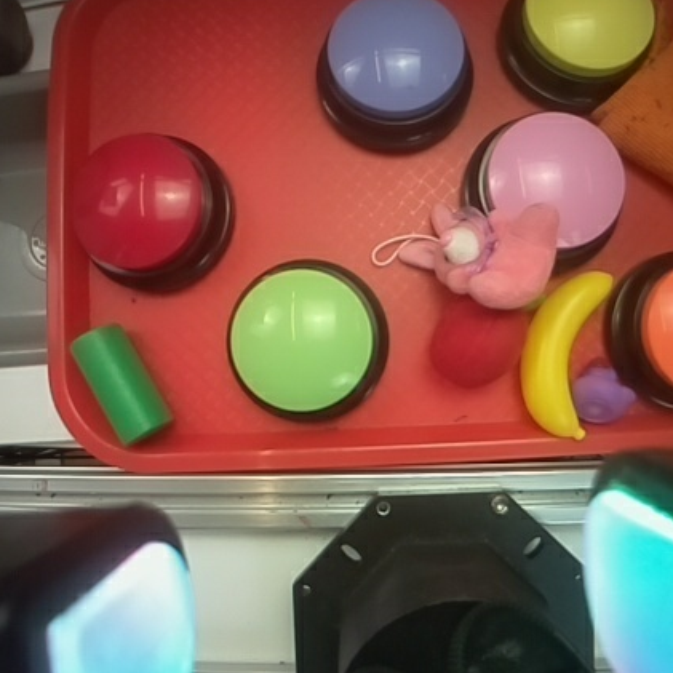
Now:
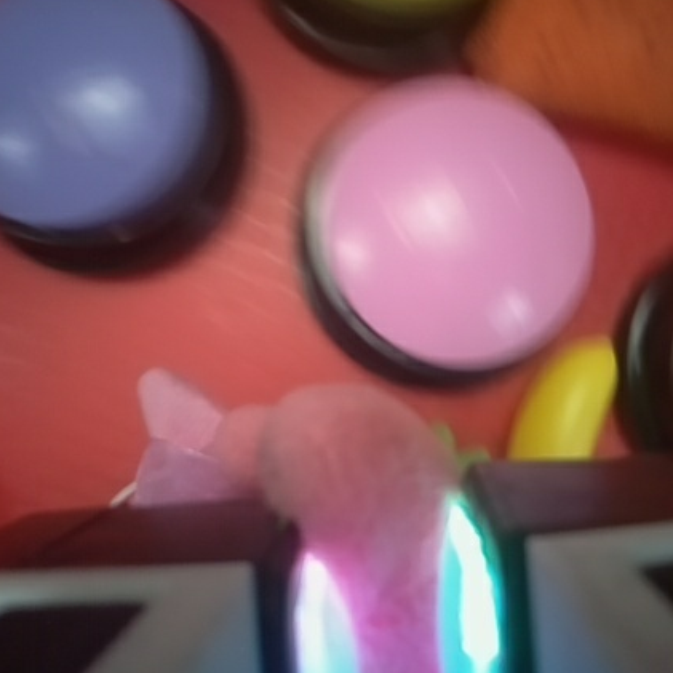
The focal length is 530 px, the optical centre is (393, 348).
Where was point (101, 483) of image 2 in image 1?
[321, 251]
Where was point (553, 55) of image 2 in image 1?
[636, 124]
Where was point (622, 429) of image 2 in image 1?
[604, 338]
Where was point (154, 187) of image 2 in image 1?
[421, 114]
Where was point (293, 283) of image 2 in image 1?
[458, 191]
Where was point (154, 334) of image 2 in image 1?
[379, 189]
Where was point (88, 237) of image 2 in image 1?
[379, 125]
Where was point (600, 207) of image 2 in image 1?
[636, 216]
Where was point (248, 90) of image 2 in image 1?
[474, 88]
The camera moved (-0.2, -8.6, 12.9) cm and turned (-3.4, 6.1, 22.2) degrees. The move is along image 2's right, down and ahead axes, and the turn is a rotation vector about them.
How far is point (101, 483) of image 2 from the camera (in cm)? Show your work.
In image 1: (321, 251)
Lens distortion: too large to triangulate
Depth by eye ≈ 15.6 cm
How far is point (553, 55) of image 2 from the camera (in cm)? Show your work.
In image 1: (636, 124)
Lens distortion: too large to triangulate
Depth by eye ≈ 14.5 cm
